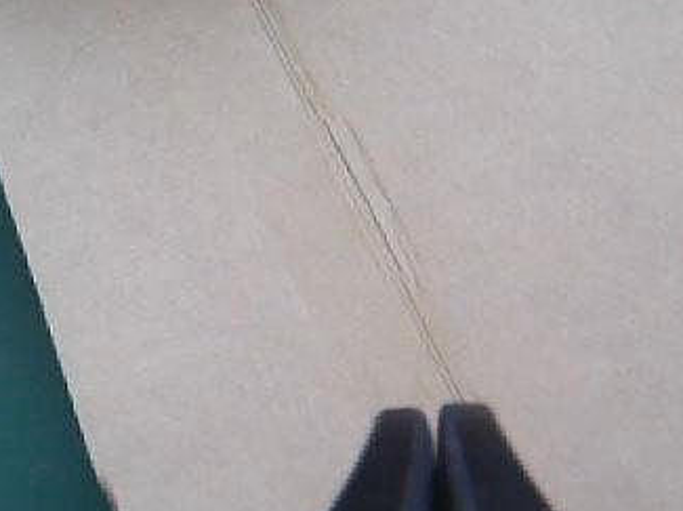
What distance is pixel column 501, row 463 from the camera at (millimetres)?

~100 millimeters

Depth check: is pixel column 452, row 505 in front of pixel column 360, row 167 from the camera's point of view? Reply YES or NO.

YES

Can you measure pixel column 583, row 127 to pixel column 360, row 167 (millimetres)?

~74 millimeters

